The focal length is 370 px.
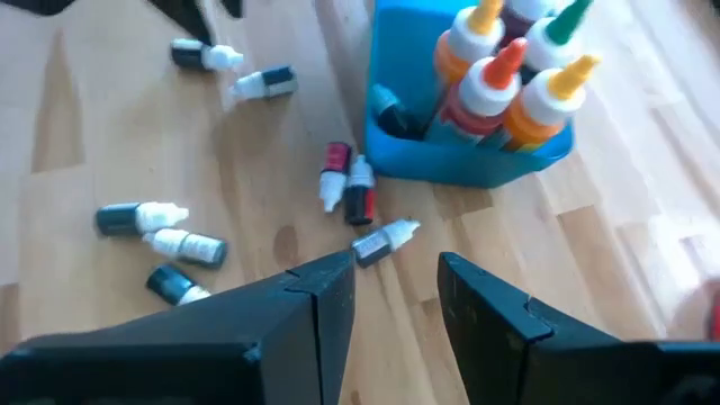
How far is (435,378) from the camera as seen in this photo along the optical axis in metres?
0.226

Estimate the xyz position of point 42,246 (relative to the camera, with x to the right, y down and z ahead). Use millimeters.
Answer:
(-199, 27, 221)

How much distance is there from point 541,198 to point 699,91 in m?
0.212

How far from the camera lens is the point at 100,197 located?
0.235m

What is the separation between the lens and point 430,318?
23.8 centimetres

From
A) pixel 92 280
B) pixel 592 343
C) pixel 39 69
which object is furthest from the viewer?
pixel 39 69

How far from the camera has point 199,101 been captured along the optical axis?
0.268 meters

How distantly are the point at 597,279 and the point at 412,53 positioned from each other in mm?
226

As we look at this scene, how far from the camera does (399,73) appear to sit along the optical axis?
11.74 inches

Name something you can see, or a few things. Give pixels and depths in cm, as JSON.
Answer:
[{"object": "teal tub", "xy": [451, 163], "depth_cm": 23.0}]

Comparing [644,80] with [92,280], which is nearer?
[92,280]

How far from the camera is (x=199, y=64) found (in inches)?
10.54

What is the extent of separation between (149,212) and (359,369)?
16.0 cm

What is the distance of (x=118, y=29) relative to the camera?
279mm

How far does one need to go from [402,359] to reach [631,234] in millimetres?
202

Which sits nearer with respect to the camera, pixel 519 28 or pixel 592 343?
pixel 592 343

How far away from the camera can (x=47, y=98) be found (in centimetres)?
25.3

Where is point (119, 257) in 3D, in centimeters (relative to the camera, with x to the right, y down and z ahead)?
(-15.4, 3.3, 22.5)
